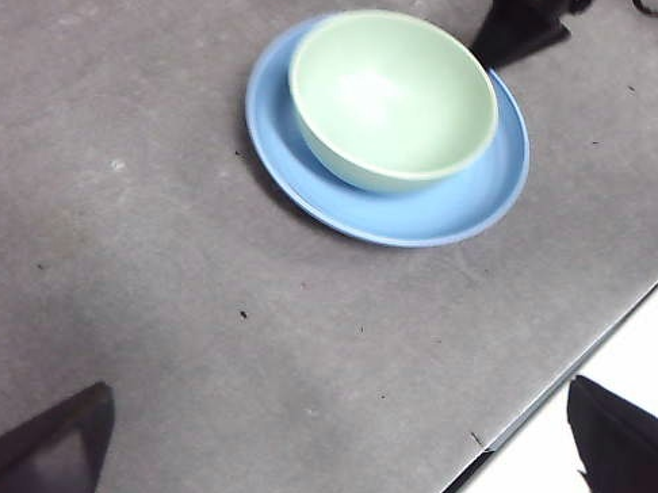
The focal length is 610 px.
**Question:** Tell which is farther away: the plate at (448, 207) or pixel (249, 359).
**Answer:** I'd go with the plate at (448, 207).

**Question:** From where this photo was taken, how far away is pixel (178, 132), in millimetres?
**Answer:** Around 435 millimetres.

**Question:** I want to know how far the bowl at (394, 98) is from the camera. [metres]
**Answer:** Looks like 0.478 metres.

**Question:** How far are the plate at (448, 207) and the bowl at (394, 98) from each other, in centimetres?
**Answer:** 10.6 centimetres

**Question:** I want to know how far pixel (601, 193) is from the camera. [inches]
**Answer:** About 18.5 inches from the camera.

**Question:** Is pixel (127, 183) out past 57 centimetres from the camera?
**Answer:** no

